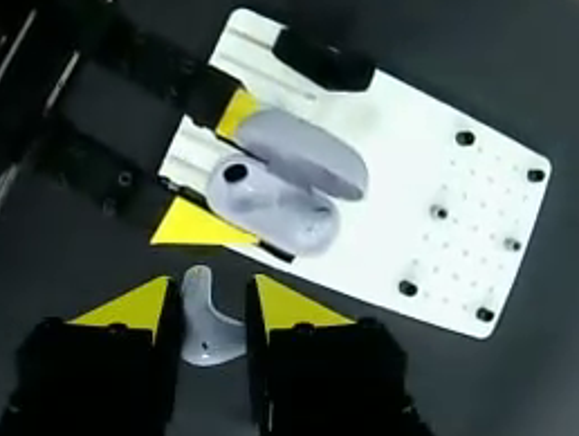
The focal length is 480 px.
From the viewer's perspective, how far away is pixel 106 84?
304mm

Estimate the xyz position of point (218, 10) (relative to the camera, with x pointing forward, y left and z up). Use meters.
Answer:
(0.316, 0.050, 0.149)

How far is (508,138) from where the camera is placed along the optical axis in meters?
0.364

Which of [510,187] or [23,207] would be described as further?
[510,187]

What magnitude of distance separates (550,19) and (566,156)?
12.7 centimetres

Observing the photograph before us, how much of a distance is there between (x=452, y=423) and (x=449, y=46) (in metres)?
0.323

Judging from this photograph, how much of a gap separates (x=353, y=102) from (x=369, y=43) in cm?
5.0

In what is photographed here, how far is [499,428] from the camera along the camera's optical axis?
393 millimetres

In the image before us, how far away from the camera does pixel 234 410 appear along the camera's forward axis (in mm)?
345

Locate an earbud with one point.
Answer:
(205, 320)

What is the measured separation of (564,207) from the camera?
0.384m

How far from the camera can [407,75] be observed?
34.6 centimetres

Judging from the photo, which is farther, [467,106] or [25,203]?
[467,106]

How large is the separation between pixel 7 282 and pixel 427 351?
0.325 metres

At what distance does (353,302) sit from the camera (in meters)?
0.349

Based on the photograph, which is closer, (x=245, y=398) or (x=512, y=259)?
(x=245, y=398)

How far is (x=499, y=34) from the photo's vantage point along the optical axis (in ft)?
1.176

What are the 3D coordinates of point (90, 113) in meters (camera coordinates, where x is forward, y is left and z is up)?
(0.304, 0.138, 0.069)
